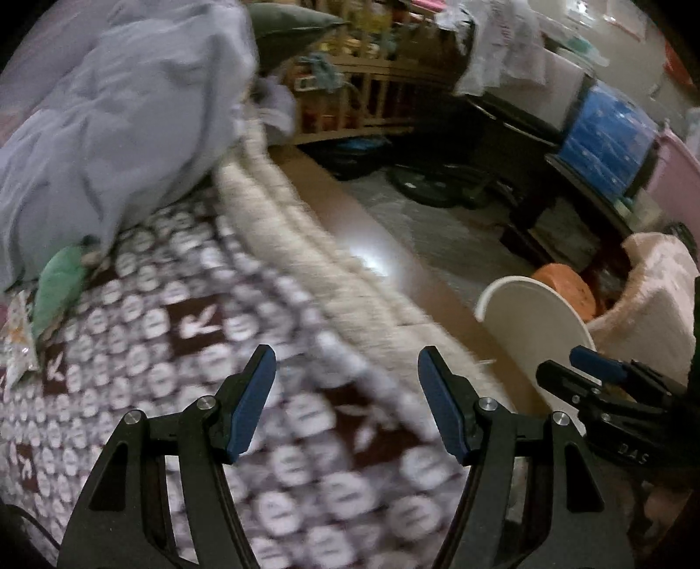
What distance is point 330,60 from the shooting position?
664mm

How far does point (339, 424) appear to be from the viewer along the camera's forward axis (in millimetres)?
142

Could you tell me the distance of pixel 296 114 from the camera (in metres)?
0.79

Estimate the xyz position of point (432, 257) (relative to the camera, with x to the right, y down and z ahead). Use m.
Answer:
(0.292, -0.096, 0.886)

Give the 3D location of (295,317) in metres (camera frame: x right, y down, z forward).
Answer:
(-0.035, 0.021, 0.179)

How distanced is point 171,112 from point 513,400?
0.38m

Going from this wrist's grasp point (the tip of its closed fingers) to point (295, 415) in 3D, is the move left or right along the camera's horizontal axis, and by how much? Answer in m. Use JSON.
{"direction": "left", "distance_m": 0.030}

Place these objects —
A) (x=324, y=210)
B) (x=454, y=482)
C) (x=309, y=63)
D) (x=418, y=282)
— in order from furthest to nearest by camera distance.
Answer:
(x=309, y=63) > (x=324, y=210) > (x=418, y=282) > (x=454, y=482)

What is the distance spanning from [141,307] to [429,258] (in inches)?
33.21

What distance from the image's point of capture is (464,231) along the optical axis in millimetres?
999

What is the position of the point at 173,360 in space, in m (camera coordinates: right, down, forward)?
(-0.129, 0.055, 0.165)

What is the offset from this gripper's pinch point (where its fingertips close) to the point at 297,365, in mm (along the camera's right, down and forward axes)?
(-31, 17, 37)

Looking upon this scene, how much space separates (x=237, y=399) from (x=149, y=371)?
14.2cm

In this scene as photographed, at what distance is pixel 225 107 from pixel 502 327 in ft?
1.73

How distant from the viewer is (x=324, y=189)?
0.29 metres

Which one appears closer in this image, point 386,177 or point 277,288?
point 277,288

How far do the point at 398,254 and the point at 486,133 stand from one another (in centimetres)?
126.5

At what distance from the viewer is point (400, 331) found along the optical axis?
15.9cm

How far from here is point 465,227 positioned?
101.7 cm

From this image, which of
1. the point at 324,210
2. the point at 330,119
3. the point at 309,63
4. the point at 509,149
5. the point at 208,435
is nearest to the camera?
the point at 208,435

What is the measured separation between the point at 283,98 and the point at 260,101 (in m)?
0.03

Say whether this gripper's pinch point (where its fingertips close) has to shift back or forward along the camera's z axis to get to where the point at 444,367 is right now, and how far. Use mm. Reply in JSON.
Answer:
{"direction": "back", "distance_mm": 33}

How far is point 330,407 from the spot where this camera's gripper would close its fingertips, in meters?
0.04

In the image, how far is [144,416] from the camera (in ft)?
0.20

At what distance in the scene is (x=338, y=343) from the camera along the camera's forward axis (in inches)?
5.69

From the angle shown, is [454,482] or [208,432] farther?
[454,482]

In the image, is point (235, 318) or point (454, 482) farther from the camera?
point (235, 318)
